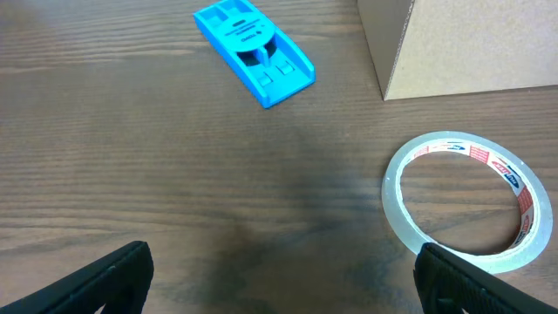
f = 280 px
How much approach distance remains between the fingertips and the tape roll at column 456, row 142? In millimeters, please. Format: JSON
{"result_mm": 109}

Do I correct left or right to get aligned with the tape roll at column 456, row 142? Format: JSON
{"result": "right"}

